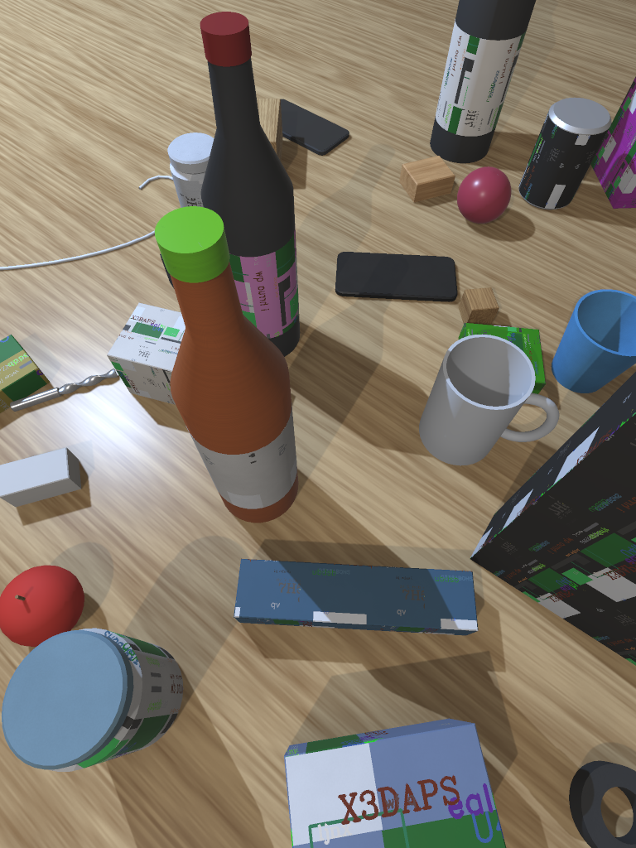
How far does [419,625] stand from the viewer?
0.383m

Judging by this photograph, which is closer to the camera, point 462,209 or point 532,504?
point 532,504

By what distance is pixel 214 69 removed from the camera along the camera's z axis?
316 millimetres

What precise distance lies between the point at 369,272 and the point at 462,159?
0.888ft

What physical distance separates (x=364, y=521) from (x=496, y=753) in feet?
0.668

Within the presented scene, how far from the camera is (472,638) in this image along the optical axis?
414 mm

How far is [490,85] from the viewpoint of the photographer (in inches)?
24.79

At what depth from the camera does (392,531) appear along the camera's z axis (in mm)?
457

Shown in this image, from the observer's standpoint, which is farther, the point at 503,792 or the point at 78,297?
the point at 78,297

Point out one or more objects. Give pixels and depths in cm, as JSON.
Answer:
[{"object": "bottle", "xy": [228, 373], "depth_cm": 27.4}]

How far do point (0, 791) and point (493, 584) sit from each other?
417 mm

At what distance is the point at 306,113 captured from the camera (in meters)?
0.767

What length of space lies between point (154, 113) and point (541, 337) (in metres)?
0.683

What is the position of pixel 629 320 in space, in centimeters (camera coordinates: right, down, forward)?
(31.7, -10.5, 50.0)

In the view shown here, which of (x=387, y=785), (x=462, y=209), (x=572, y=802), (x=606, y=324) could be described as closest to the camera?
(x=387, y=785)

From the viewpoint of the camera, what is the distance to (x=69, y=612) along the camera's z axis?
38.6 centimetres

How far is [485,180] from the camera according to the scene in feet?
1.979

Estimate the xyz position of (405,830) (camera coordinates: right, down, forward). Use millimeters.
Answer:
(52, 244, 295)
